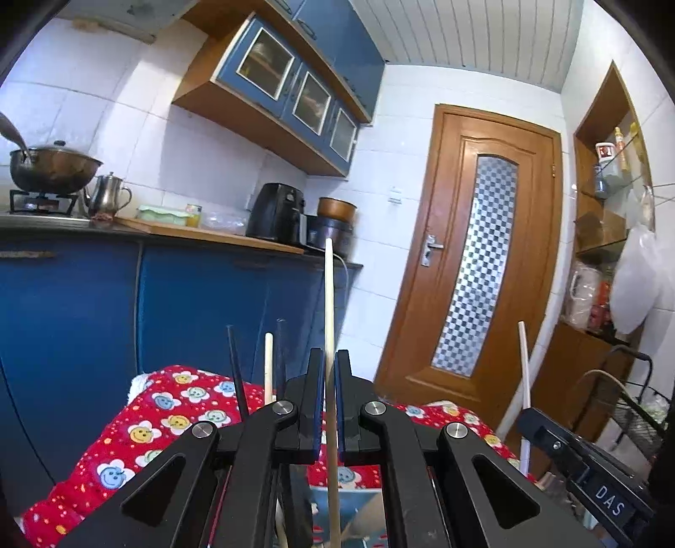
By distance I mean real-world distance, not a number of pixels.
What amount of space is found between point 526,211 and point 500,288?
0.466 m

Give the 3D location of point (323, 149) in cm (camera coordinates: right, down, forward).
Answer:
(-4.2, -74.0, 124.8)

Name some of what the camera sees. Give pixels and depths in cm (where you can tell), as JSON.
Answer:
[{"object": "blue utensil holder", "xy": [359, 502], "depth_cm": 11.9}, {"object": "steel kettle", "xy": [108, 196]}, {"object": "wok", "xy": [51, 167]}, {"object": "wooden door", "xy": [485, 270], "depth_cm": 124.3}, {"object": "black air fryer", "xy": [276, 211], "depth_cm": 109.3}, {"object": "blue counter", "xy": [200, 299], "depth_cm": 63.4}]

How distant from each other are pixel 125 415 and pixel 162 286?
373mm

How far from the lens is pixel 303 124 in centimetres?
104.1

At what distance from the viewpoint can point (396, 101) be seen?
139.6 centimetres

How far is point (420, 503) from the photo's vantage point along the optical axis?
0.041 m

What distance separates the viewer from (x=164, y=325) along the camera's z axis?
54.6 centimetres

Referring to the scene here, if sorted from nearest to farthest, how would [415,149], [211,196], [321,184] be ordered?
1. [211,196]
2. [415,149]
3. [321,184]

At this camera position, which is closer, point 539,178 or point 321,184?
point 539,178

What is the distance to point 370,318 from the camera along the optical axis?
1.533m

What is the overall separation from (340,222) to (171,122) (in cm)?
99.6

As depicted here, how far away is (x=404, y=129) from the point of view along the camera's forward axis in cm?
139.3

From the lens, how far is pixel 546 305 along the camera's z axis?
3.500 ft

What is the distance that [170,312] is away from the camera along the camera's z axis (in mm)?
556

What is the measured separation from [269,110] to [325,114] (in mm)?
427

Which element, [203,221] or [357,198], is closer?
[203,221]

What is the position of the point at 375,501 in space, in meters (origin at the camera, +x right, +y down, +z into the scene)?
(0.026, 0.126, 0.114)
